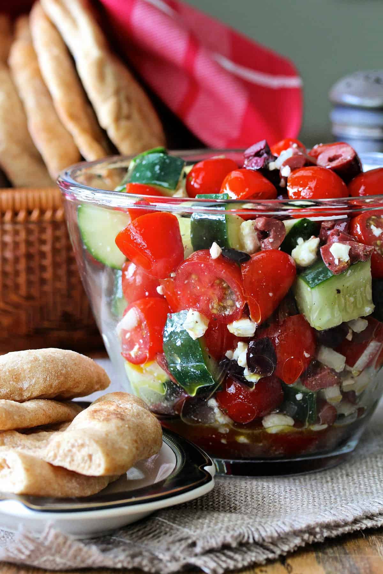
Tip to tip, the kalamata olive slice seen at x=338, y=159 measures about 2.2 centimeters.
distance from the cherry tomato half seen at x=267, y=281 to the cucumber slice with green peel seen at x=188, y=357 is roughly 4.2 centimeters
In reality, the kalamata olive slice seen at x=338, y=159 is 1.2 centimeters wide.
